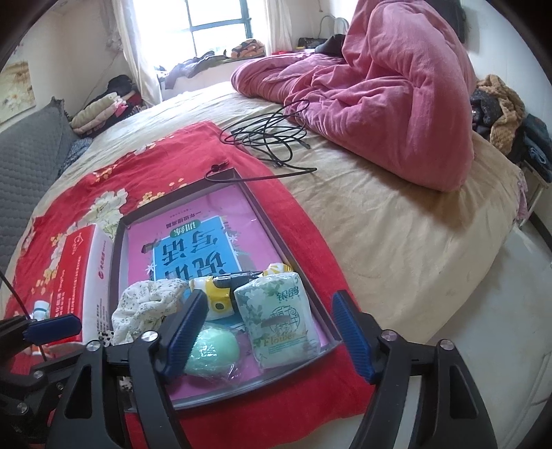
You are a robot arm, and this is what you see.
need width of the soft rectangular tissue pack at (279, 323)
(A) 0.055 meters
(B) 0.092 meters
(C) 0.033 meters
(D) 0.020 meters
A
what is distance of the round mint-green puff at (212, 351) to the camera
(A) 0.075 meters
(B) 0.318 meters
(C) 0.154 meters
C
